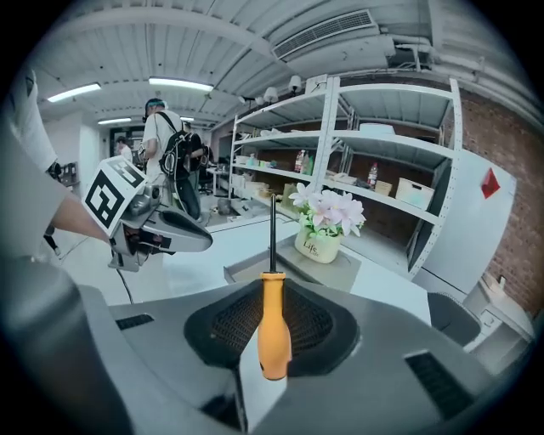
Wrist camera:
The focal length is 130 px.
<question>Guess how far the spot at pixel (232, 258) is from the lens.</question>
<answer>364 mm.</answer>
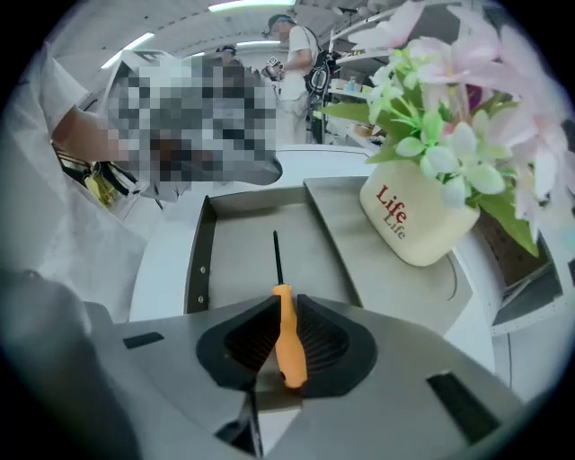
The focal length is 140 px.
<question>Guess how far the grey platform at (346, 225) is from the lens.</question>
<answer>137 mm.</answer>
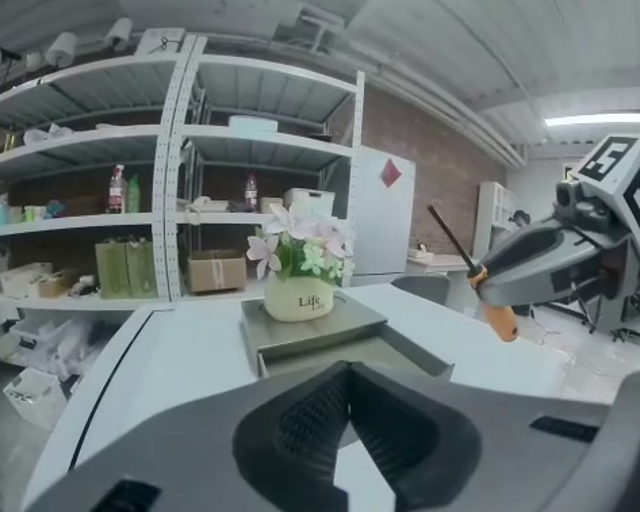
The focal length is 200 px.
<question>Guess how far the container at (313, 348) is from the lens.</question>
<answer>316 mm.</answer>
